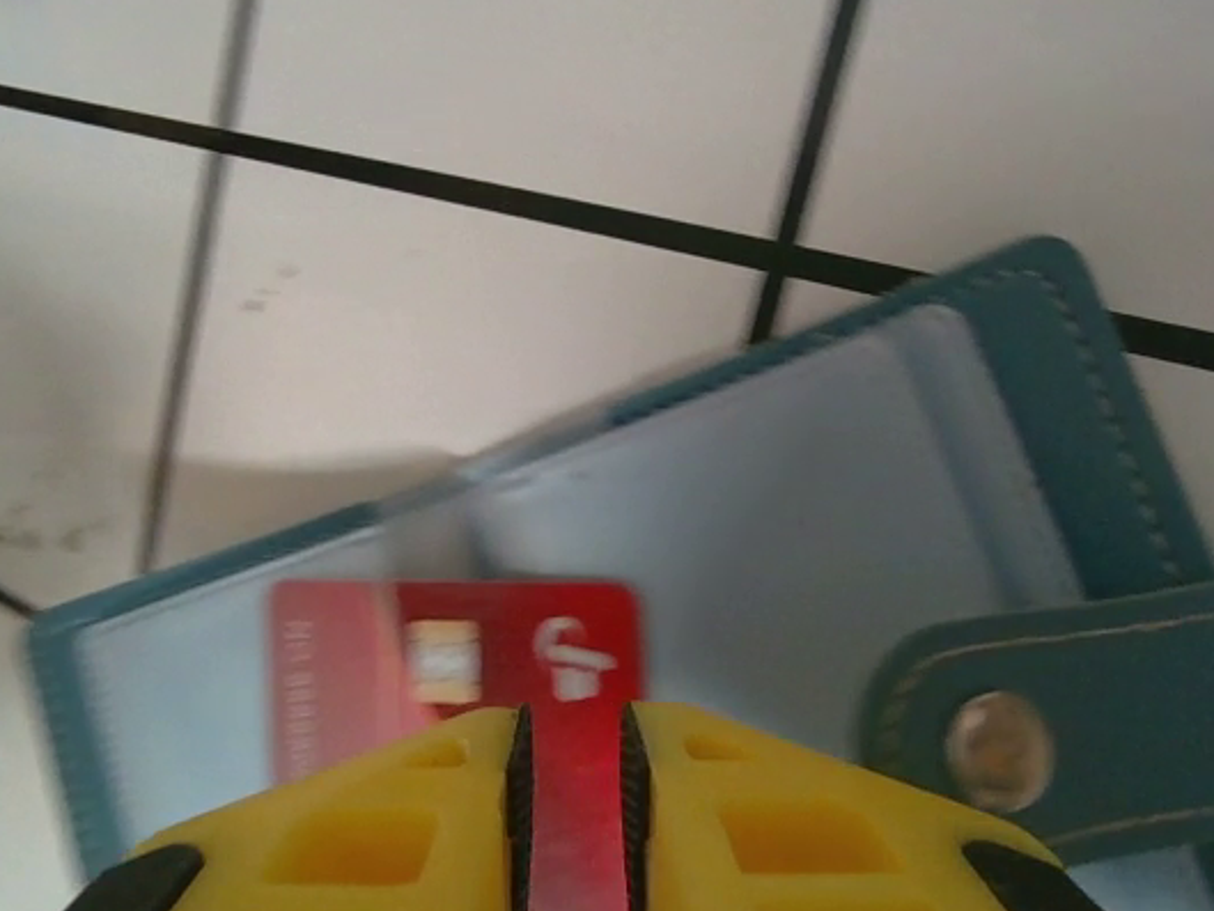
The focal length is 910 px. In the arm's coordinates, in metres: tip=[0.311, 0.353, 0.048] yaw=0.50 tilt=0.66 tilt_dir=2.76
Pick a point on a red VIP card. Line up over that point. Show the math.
Red VIP card: pixel (370, 659)
Spot straight below the gripper: (682, 677)
Error right in the image: about -0.041 m
Error up in the image: about 0.002 m
Image right, in the arm's axes = (cos(yaw), sin(yaw)) = (cos(0.50), sin(0.50)) = (0.878, 0.479)
Image up, in the arm's axes = (-sin(yaw), cos(yaw)) = (-0.479, 0.878)
Move = error right * image right + error up * image up = -0.041 * (0.878, 0.479) + 0.002 * (-0.479, 0.878) = (-0.037, -0.018) m
Goal = tip + move = (0.311, 0.353) + (-0.037, -0.018) = (0.274, 0.335) m
Distance to move = sqrt((-0.037)^2 + (-0.018)^2) = 0.041 m
Already lined up (within 0.02 m)? 0.041 >= 0.02, so no
